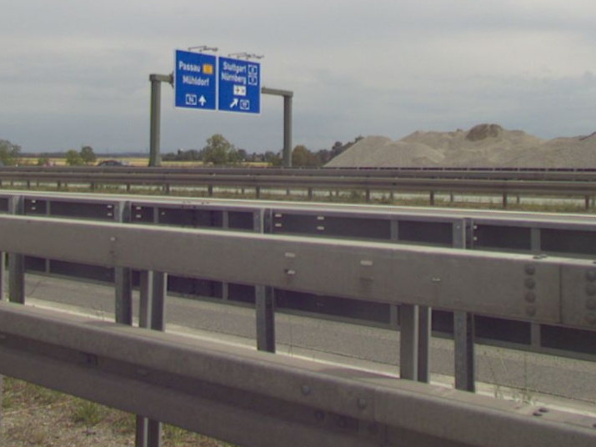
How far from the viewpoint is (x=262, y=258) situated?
11534 millimetres

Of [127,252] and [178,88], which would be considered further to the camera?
[178,88]

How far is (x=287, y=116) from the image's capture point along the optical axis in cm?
6810

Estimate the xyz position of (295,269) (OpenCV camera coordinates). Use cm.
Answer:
(-6, 57, 1073)

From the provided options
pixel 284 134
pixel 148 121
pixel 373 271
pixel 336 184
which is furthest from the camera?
pixel 284 134

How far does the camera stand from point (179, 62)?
56.7 m

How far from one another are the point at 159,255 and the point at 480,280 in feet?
15.3

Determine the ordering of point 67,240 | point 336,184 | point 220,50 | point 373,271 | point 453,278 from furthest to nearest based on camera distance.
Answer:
point 220,50 → point 336,184 → point 67,240 → point 373,271 → point 453,278

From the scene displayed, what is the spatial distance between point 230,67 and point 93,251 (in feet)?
163

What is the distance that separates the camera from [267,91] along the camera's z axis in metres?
65.7

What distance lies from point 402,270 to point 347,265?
0.82 m

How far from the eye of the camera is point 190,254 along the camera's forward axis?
1235cm

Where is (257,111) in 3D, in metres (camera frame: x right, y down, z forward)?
(-3.26, -8.44, 64.16)

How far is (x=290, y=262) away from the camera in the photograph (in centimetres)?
1142

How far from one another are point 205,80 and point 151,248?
47470mm

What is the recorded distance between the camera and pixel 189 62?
57.7 meters

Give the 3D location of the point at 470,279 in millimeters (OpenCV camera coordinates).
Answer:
(1956, 612, 9898)

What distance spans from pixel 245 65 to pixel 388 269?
53.8m

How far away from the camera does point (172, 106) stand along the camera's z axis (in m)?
56.4

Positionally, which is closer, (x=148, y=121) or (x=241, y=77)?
(x=148, y=121)

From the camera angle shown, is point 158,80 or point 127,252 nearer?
point 127,252

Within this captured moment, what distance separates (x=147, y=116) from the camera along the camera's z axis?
181 feet

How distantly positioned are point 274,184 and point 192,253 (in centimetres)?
1305
